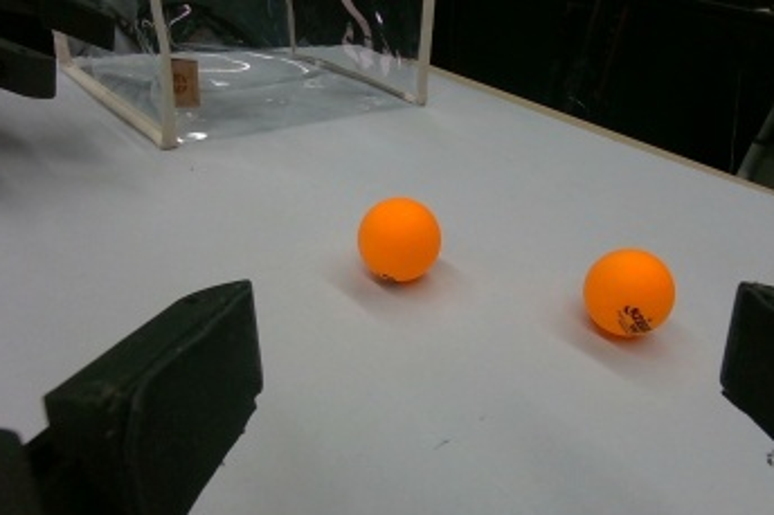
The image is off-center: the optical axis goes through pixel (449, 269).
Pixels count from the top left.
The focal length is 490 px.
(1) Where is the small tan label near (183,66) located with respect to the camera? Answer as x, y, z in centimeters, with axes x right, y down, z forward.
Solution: (-17.3, -13.2, 31.6)
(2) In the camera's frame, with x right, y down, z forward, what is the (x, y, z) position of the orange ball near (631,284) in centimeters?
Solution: (7.7, 0.7, 20.8)
